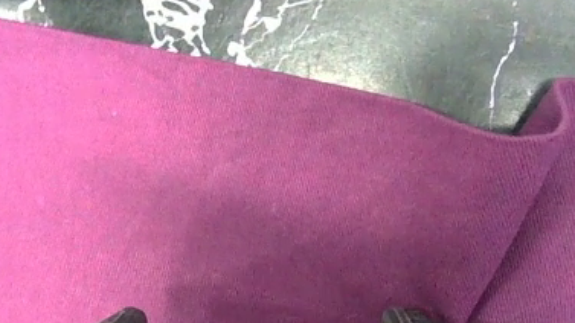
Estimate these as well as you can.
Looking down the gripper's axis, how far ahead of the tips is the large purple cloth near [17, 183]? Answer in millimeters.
42 mm
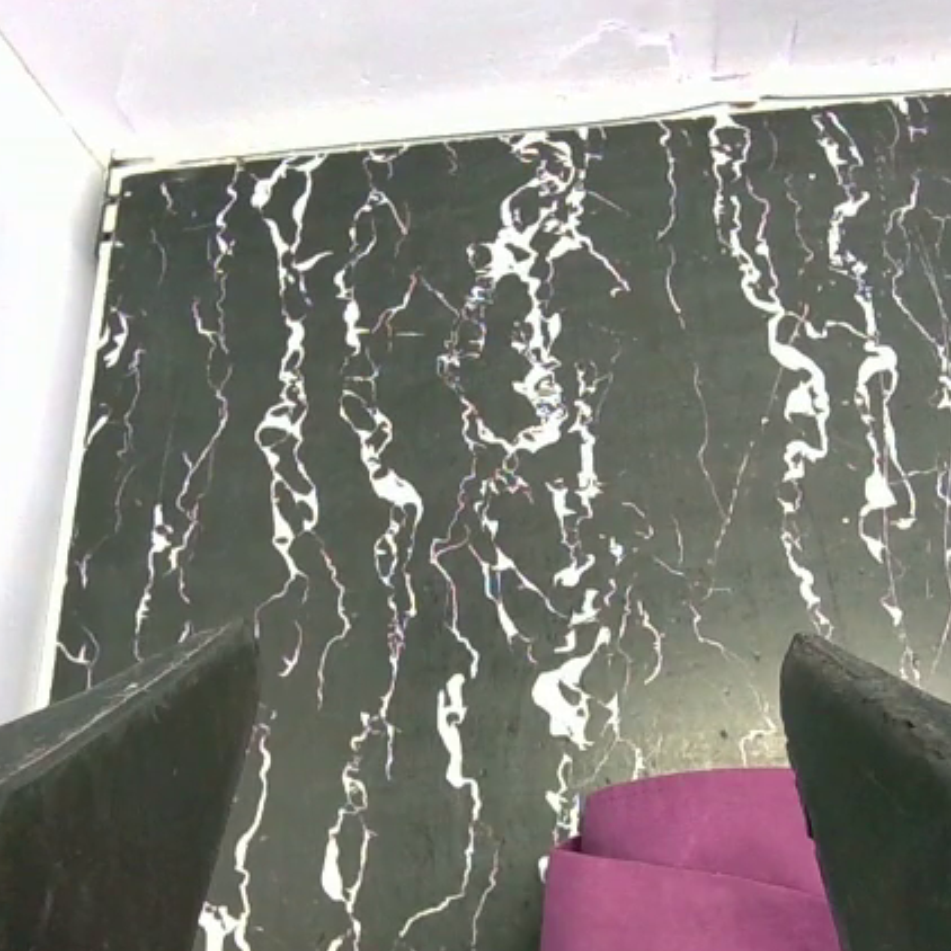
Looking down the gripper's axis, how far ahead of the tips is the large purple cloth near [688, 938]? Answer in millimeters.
9 mm
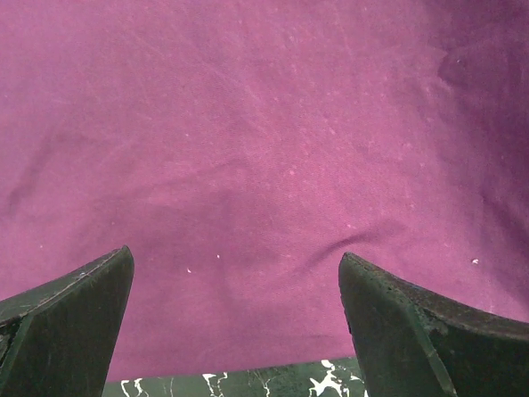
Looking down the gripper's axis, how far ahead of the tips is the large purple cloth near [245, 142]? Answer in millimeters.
109 mm
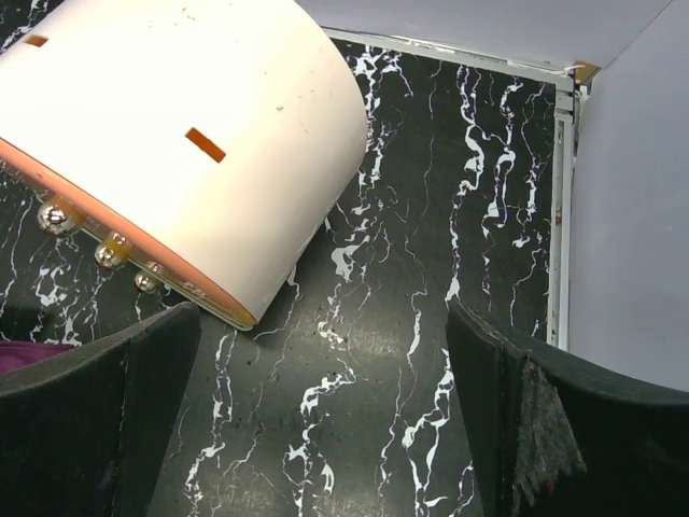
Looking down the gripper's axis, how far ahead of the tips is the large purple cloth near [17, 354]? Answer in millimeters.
81 mm
